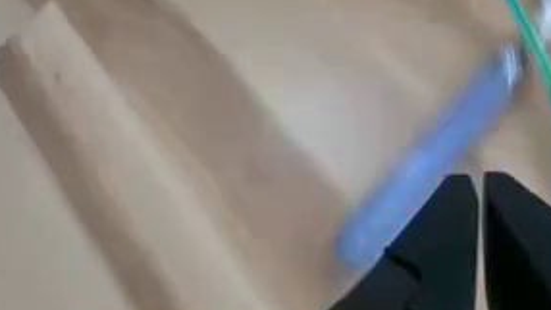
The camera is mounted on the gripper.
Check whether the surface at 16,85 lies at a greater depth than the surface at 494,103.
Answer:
Yes.
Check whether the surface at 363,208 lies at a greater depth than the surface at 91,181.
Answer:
No.
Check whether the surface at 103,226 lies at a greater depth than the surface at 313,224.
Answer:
Yes.
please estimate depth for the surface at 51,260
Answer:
28.3 cm.
